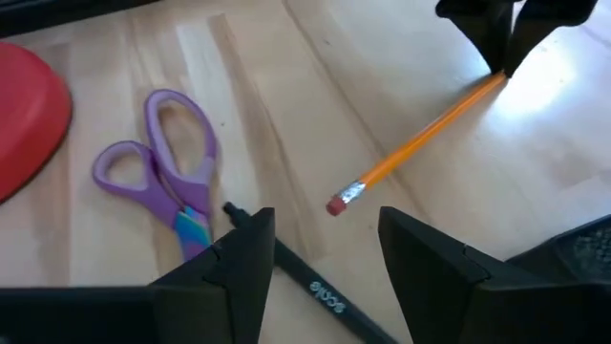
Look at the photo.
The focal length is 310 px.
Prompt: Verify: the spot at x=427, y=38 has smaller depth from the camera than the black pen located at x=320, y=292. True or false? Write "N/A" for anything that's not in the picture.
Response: false

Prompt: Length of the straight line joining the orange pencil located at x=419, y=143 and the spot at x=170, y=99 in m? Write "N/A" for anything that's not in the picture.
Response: Estimated: 0.167 m.

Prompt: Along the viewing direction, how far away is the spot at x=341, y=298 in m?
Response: The depth is 0.141 m.

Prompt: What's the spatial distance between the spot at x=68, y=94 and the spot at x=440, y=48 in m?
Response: Close to 0.271 m.

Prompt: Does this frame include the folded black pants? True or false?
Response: false

